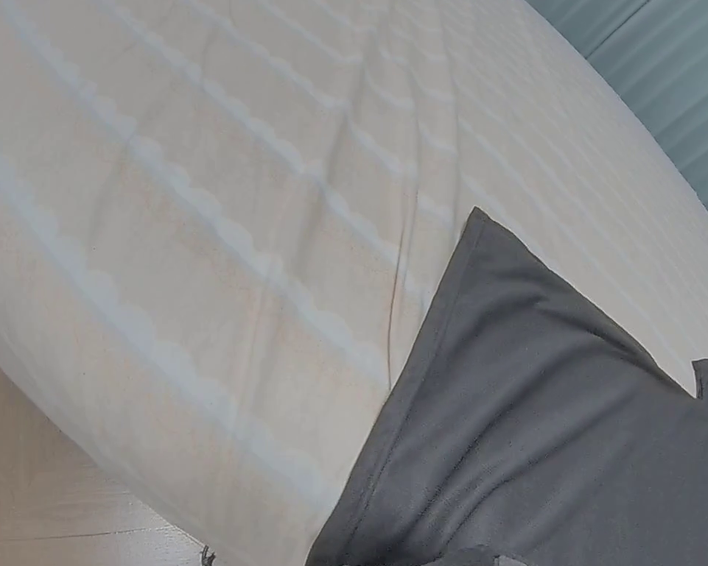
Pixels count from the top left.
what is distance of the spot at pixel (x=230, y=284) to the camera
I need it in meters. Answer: 0.226 m.
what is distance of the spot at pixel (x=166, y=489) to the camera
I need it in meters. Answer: 0.180 m.
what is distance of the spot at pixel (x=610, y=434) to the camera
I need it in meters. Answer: 0.247 m.
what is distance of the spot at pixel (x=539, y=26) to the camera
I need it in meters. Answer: 0.963 m.
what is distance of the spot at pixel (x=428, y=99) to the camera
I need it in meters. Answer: 0.410 m.
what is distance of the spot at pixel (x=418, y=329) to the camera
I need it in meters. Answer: 0.250 m.
